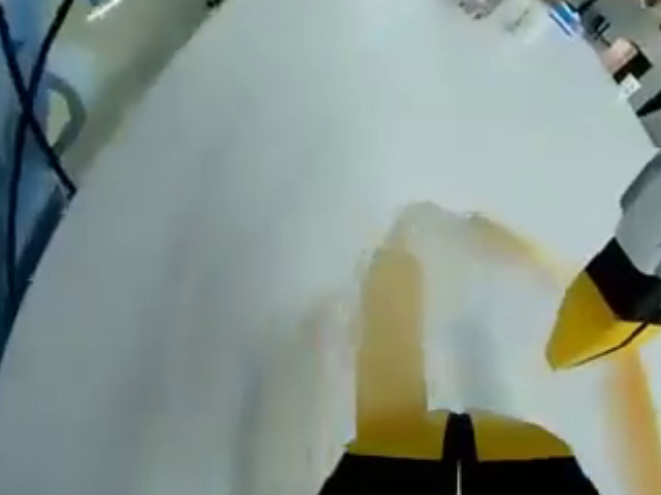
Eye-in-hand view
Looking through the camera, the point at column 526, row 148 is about 46.9cm away.
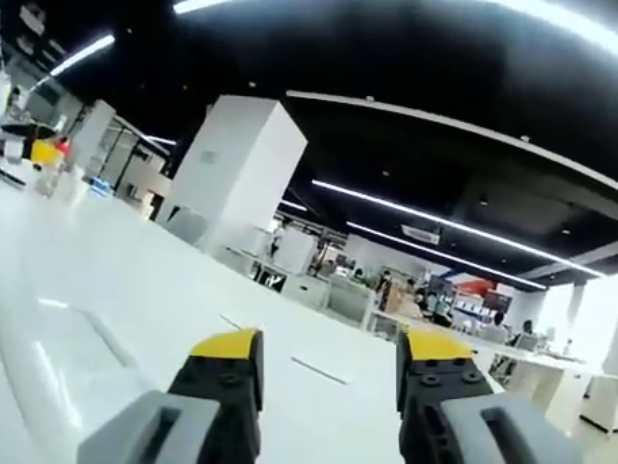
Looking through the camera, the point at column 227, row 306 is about 65.0cm away.
